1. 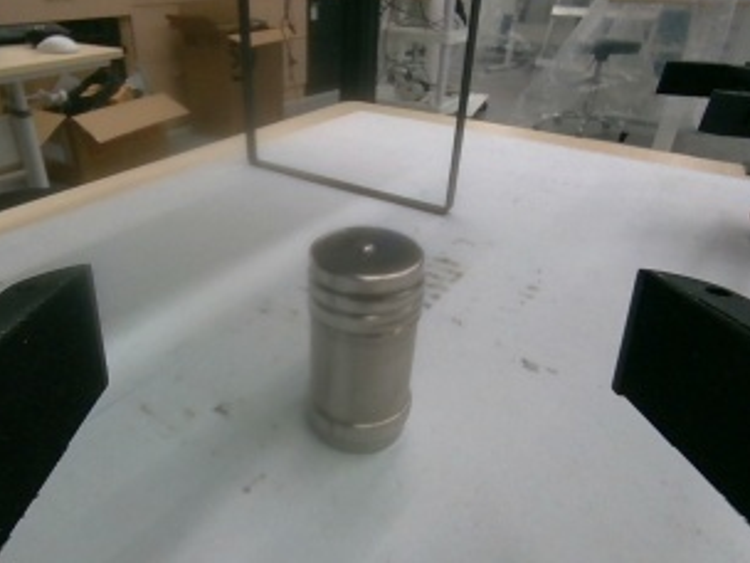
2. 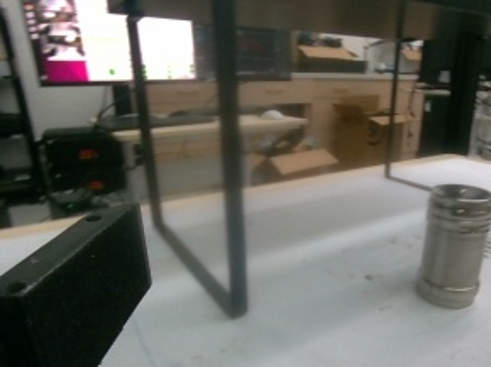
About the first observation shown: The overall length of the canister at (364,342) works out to 8.6 cm.
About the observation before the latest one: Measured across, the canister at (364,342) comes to 3.6 cm.
